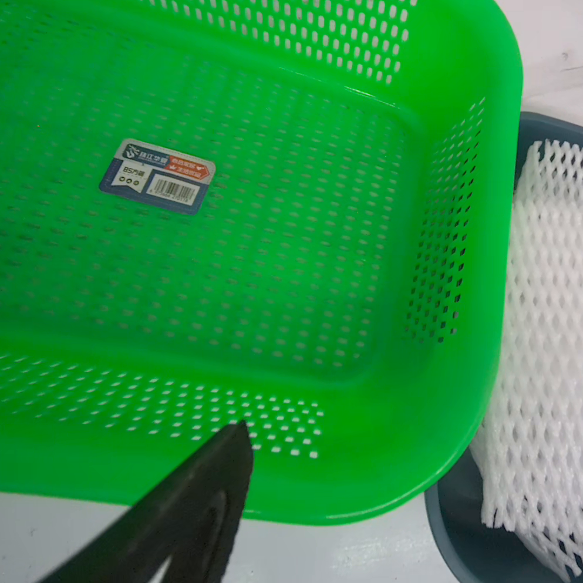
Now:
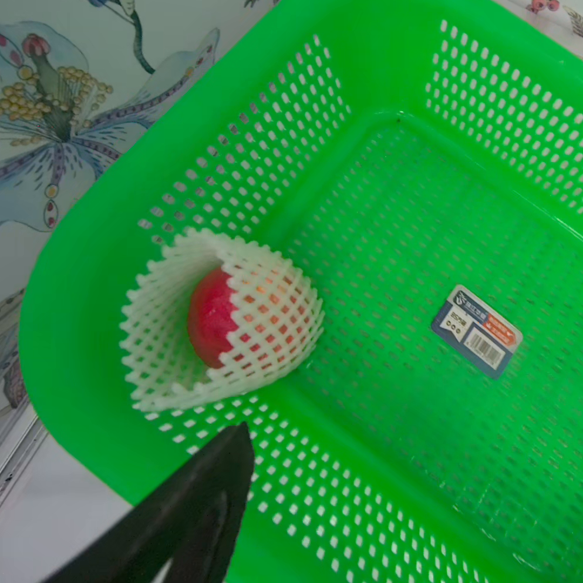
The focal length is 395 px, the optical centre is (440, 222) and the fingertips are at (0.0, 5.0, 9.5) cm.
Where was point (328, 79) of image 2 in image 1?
out of view
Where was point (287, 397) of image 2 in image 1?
out of view
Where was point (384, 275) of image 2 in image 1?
[24, 156]
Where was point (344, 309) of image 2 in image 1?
out of view
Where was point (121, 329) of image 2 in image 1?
out of view
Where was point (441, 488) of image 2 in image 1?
[168, 337]
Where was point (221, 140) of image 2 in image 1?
out of view
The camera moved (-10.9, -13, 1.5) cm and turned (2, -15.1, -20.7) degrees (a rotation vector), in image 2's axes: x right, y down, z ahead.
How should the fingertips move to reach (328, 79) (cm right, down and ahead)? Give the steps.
Match in image 1: out of view, so can't triangulate
Depth by eye ≈ 24.4 cm
Right of the camera ≈ -6.9 cm
Down from the camera ≈ -8.3 cm
From the fingertips = (right, down, depth) - fingertips = (-6.9, -8.3, 24.4) - (0.0, 5.0, 9.5) = (-6.9, -13.3, 14.9) cm
Would the fingertips close on that exact spot? no
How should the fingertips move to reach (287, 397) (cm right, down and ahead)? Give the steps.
Match in image 1: out of view, so can't triangulate
Depth by eye ≈ 23.1 cm
Right of the camera ≈ -8.9 cm
Down from the camera ≈ 9.6 cm
From the fingertips = (right, down, depth) - fingertips = (-8.9, 9.6, 23.1) - (0.0, 5.0, 9.5) = (-8.9, 4.6, 13.6) cm
Would the fingertips close on that exact spot? no
